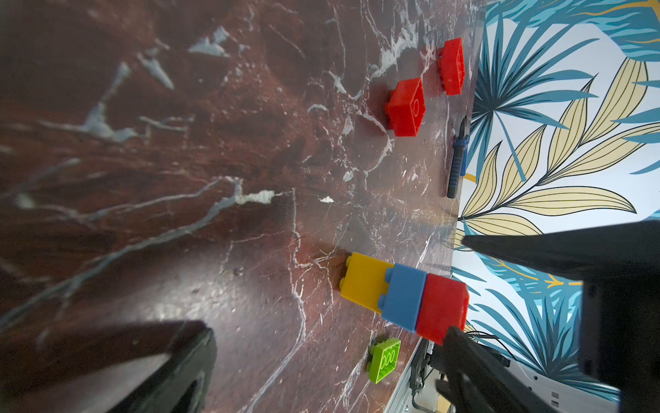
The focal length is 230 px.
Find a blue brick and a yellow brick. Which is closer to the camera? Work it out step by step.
Blue brick: pixel (399, 304), depth ~ 13.2 cm
Yellow brick: pixel (363, 286), depth ~ 16.1 cm
Depths: 13.2 < 16.1
Closer to the camera: blue brick
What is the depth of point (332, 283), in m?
0.169
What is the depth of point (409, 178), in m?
0.279
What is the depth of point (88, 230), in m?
0.064
